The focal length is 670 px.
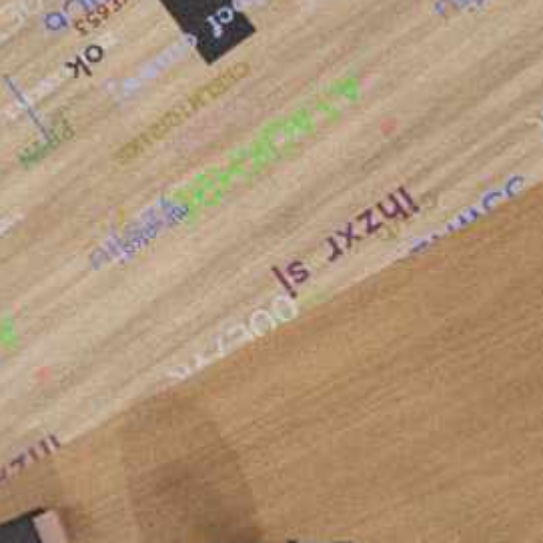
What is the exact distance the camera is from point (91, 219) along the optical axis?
0.839 ft

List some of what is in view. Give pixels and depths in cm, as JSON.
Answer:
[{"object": "plug", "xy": [25, 541], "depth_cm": 20.8}]

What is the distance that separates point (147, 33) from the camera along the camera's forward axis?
0.895ft

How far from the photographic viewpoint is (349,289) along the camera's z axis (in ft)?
0.830

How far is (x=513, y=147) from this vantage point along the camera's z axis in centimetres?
26.7

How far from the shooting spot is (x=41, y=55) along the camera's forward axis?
0.270m

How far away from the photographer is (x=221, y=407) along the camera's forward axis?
0.241 m

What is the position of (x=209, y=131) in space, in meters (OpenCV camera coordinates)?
(-0.025, -0.052, 0.265)

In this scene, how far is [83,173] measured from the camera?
26.0cm

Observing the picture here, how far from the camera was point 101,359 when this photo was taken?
9.60 inches

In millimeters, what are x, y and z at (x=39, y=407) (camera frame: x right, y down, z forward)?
(-87, 51, 239)
